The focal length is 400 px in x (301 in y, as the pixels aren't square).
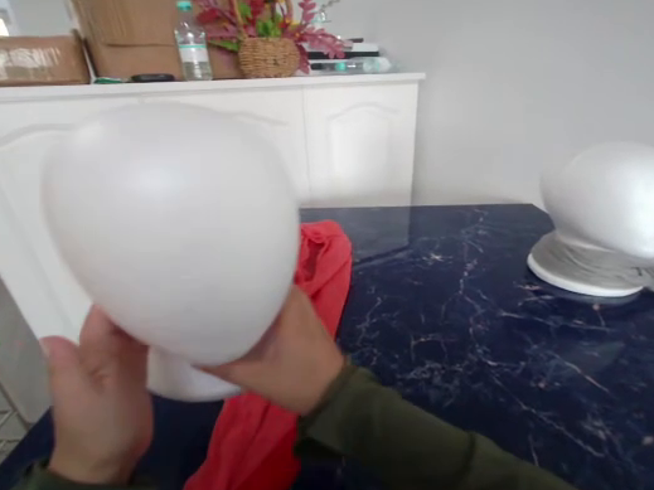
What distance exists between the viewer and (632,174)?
1.636ft

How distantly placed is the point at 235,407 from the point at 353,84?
98.7 cm

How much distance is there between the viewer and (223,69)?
3.046 ft

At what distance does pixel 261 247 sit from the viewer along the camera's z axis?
0.855ft

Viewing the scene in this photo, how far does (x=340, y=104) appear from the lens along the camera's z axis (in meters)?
1.034

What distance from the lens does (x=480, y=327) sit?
0.566 metres

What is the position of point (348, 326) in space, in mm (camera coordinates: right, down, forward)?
(30, 146, 578)

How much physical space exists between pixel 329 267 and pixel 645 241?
17.92 inches

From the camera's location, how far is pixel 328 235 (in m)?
0.792

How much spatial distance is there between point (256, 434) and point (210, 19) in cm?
101.2

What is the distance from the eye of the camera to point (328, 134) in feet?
3.593

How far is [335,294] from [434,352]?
0.174m

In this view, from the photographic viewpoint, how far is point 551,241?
2.162 ft

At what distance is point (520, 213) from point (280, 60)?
75.4cm

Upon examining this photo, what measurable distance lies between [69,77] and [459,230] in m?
0.912

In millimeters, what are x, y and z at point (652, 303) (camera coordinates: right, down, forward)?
(482, 111, 613)

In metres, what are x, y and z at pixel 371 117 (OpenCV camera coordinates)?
(0.132, -0.499, 1.114)

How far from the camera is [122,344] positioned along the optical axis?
275 mm
